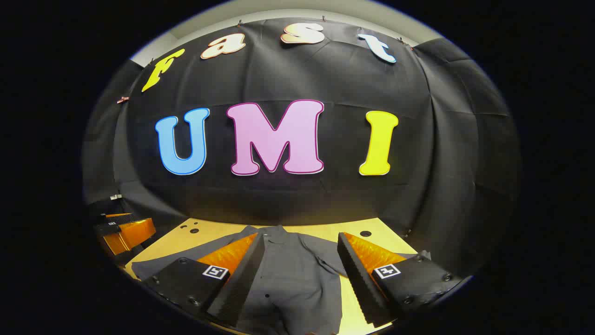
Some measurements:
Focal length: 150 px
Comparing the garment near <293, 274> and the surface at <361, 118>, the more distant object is the surface at <361, 118>.
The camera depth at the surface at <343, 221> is 0.710 metres.
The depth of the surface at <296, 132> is 0.511 metres.
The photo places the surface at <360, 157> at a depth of 0.566 metres.
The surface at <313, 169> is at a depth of 0.561 metres.
